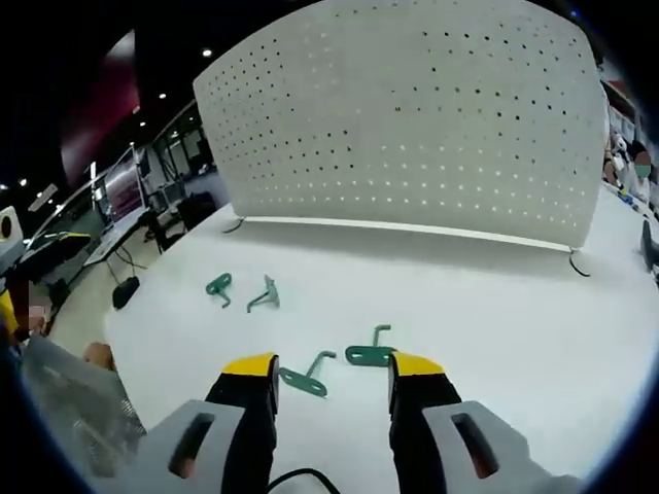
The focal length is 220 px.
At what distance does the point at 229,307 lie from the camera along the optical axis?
0.846 feet

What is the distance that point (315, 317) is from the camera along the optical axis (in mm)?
222

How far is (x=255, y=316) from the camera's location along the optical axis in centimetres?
23.7

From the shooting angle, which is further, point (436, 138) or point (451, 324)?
point (436, 138)

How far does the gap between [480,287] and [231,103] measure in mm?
481

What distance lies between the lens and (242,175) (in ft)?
1.309

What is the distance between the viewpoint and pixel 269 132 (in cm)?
31.2

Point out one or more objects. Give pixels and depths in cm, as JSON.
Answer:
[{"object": "white perforated panel", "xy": [412, 112], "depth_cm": 21.1}, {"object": "white worktop", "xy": [493, 300], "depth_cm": 18.2}, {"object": "green hooks", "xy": [308, 379], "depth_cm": 14.7}]

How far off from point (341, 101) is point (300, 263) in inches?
9.22

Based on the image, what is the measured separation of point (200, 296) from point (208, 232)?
0.269 meters

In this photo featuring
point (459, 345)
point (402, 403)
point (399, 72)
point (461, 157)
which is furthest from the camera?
point (461, 157)

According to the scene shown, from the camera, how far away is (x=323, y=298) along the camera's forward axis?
0.242 meters

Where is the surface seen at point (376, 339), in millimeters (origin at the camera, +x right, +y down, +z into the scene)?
(40, 77, 185)

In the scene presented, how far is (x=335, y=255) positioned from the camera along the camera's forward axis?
30.4 cm

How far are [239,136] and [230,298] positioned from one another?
11.54 inches

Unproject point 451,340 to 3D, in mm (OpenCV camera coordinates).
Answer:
(107, 77, 164)

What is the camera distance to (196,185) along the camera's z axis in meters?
2.249

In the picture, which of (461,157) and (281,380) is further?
(461,157)
